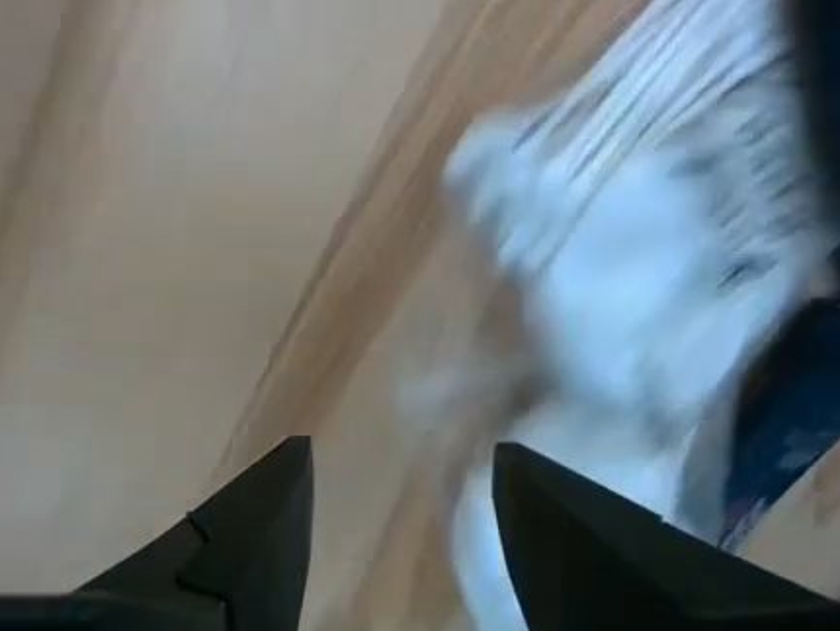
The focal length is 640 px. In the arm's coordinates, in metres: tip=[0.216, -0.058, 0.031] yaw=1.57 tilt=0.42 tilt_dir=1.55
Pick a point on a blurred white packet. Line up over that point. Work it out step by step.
Blurred white packet: at (635, 333)
Spot straight below the gripper: (333, 396)
Gap right in the image ≈ 0.085 m
Gap up in the image ≈ 0.004 m
Image right, in the arm's axes = (cos(yaw), sin(yaw)) = (cos(1.57), sin(1.57)) = (0.001, 1.000)
Image up, in the arm's axes = (-sin(yaw), cos(yaw)) = (-1.000, 0.001)
Move = gap right × image right + gap up × image up = 0.085 × (0.001, 1.000) + 0.004 × (-1.000, 0.001) = (-0.004, 0.085) m
Goal = tip + move = (0.216, -0.058) + (-0.004, 0.085) = (0.212, 0.027) m
Distance to move = √((-0.004)² + 0.085²) = 0.085 m
Lined up already (within 0.02 m)? 0.085 ≥ 0.02, so no
